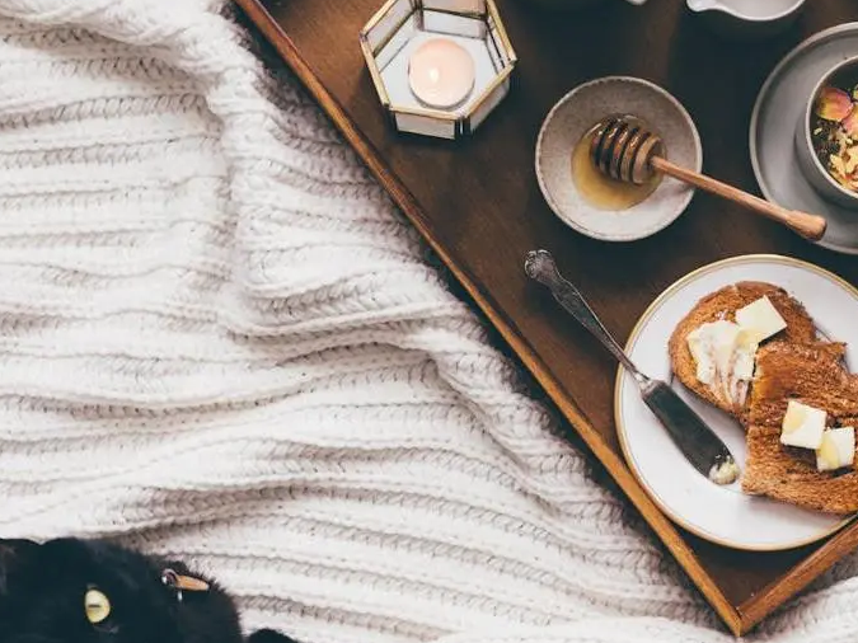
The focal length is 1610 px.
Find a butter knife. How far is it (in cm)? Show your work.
Position in the image: (651, 389)
Edges: (529, 253), (734, 479)
Size in the image = sqrt((734 - 529)^2 + (479 - 253)^2) = 305 px
Physical size ≈ 19.8 cm
Depth = focal length * physical size / size in the image = 1610 * 19.8 / 305 = 104.5 cm
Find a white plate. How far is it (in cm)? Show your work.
Position in the image: (666, 459)
Edges: (673, 519), (828, 272)
Size in the image = sqrt((828 - 673)^2 + (519 - 272)^2) = 292 px
Physical size ≈ 19.0 cm
Depth = focal length * physical size / size in the image = 1610 * 19.0 / 292 = 104.8 cm
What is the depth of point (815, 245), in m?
1.059
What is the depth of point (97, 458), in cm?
112.4
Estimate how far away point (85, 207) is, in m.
1.143
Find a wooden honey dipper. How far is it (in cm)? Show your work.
Position in the image: (650, 159)
Edges: (594, 134), (823, 233)
Size in the image = sqrt((823 - 594)^2 + (233 - 134)^2) = 249 px
Physical size ≈ 16.2 cm
Depth = focal length * physical size / size in the image = 1610 * 16.2 / 249 = 104.7 cm
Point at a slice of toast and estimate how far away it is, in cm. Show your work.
Position in the image: (726, 311)
Edges: (671, 360), (807, 310)
Size in the image = sqrt((807 - 671)^2 + (360 - 310)^2) = 145 px
Physical size ≈ 9.4 cm
Depth = focal length * physical size / size in the image = 1610 * 9.4 / 145 = 104.4 cm
